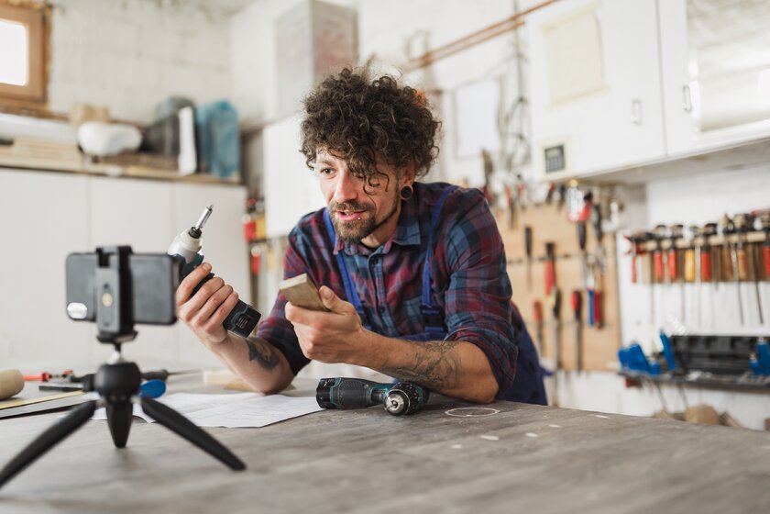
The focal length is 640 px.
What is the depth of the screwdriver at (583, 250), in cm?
272.9
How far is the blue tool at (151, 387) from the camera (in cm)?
146.0
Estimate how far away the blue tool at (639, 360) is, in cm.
243.9
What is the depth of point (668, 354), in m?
2.369
